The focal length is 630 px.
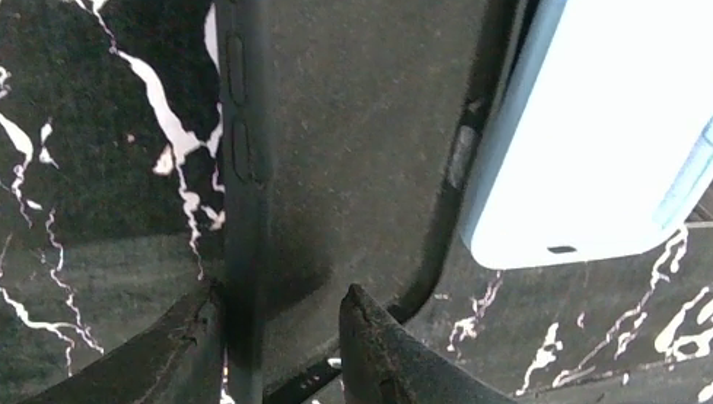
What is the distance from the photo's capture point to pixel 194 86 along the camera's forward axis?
13.5cm

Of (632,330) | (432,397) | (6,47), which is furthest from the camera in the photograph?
(632,330)

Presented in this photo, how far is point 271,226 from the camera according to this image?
14.7cm

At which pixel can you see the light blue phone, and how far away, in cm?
(675, 37), 16.9 cm

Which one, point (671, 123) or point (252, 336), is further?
point (671, 123)

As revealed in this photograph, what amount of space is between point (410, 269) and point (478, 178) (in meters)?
0.035

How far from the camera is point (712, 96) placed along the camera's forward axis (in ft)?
0.610

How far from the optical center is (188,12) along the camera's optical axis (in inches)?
4.92

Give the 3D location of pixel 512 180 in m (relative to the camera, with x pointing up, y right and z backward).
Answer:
(0.006, 0.043, -0.180)

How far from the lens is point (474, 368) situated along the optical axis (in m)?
0.251

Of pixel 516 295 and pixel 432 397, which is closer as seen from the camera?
pixel 432 397

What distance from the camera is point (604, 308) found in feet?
0.834

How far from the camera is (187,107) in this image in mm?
138

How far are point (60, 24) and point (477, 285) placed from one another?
0.153 m

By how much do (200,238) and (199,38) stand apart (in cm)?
5.5

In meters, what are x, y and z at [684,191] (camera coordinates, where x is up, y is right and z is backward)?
(0.003, 0.101, -0.207)

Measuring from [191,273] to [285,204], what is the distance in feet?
0.133

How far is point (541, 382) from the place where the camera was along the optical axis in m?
0.276
